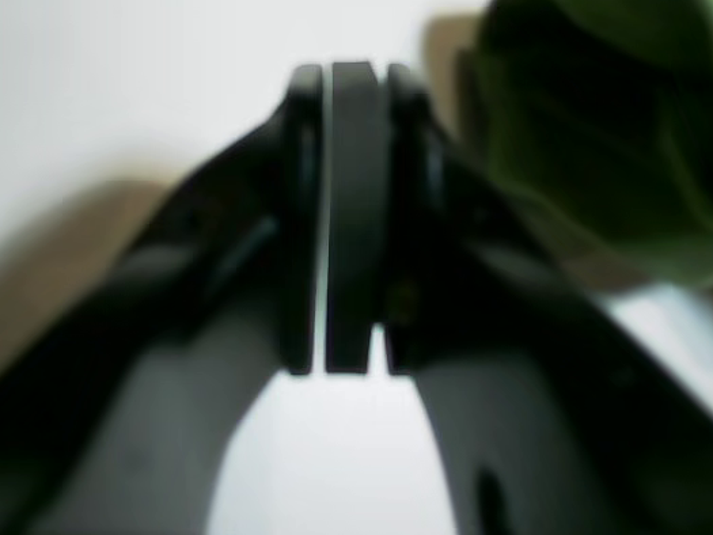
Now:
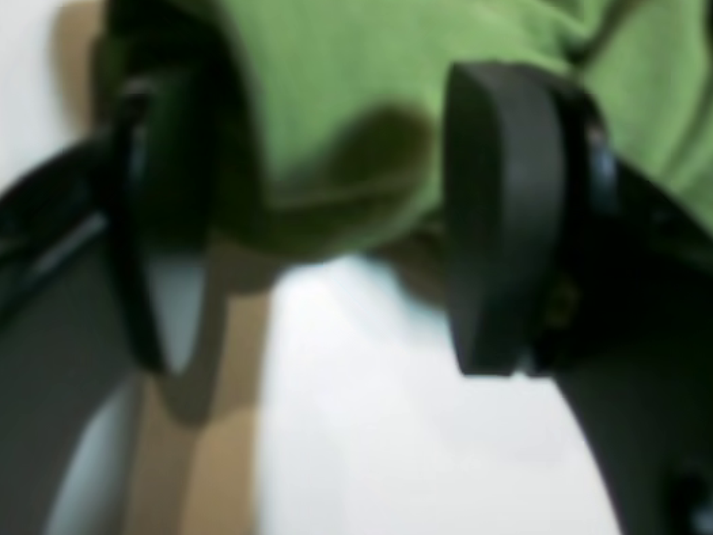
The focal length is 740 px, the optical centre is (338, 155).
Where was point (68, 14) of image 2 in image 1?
[438, 27]
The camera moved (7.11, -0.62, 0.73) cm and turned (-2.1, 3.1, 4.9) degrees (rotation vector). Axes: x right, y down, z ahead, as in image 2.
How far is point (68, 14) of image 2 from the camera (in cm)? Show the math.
In image 1: (438, 27)
Lens distortion: small
Corrected for the turn = (438, 27) rotated by (2.1, -3.1, -4.9) degrees = (386, -7)
Disparity in x = 386 - 68 = 318 px
Pixels from centre = 386 - 338 = 48 px
Depth = (focal length * move right - pixels from centre * move ahead) / disparity = (740 * 7.11 - 48 * 0.73) / 318 = (5261.4 - 35.04) / 318 = 5226.36 / 318 = 16.4 cm
